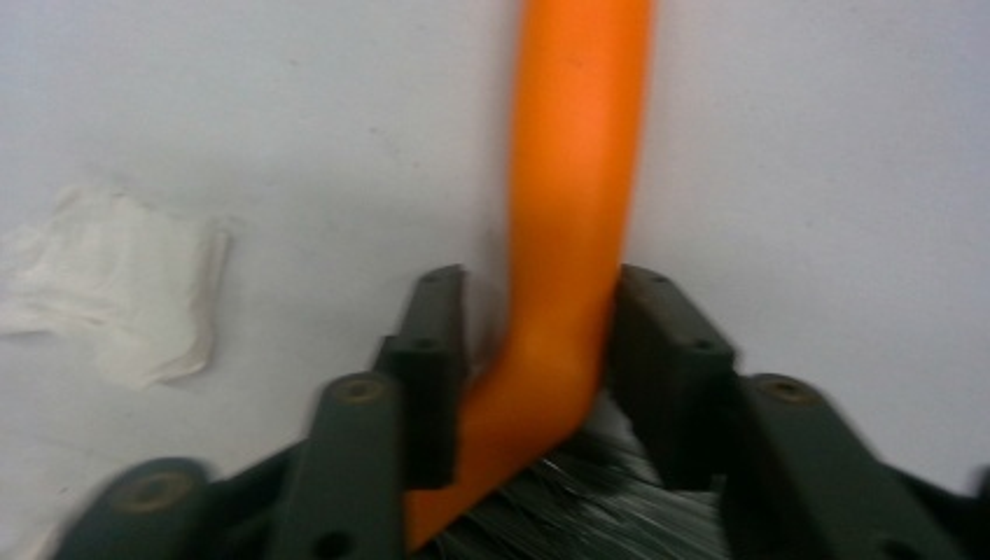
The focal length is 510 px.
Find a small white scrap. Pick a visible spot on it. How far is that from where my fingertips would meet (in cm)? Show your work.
Where the fingertips would meet: at (534, 309), depth ≈ 11.2 cm
Small white scrap: at (110, 271), depth ≈ 10.5 cm
Ahead = object depth − fingertip depth = 10.5 − 11.2 = -0.7 cm
Right of the fingertips ≈ -8.9 cm
Down from the fingertips ≈ -0.8 cm
Total distance = √(ahead² + right² + down²) = √((-0.7)² + (-8.9)² + (-0.8)²) = 9.0 cm
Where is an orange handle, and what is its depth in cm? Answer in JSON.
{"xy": [587, 36], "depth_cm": 8.3}
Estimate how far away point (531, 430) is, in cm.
8.7
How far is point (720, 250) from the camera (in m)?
0.108
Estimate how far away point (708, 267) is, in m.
0.108
